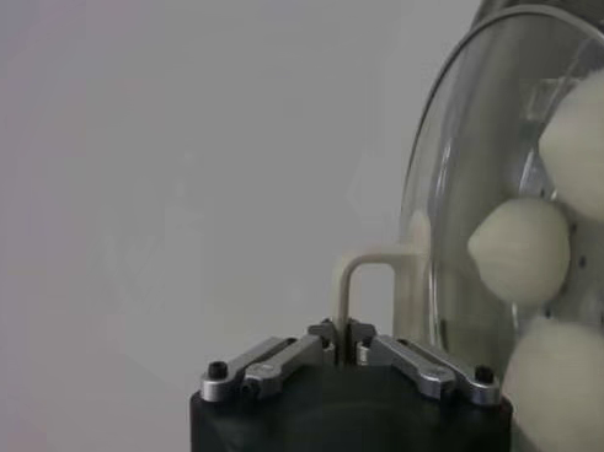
Straight-line distance, the surface at (6,160) to the surface at (33,318): 20.3 centimeters.
Measured from the camera, the surface at (33,101) is 49.6 centimeters away.
The real-world distance between the surface at (137,398) and the surface at (571,366) is approximately 52.9 centimeters.
The straight-line distance between the surface at (64,48) and the surface at (311,28) is 29.0 centimeters.
Seen from the camera, the surface at (6,160) lies at a depth of 50.8 centimeters.
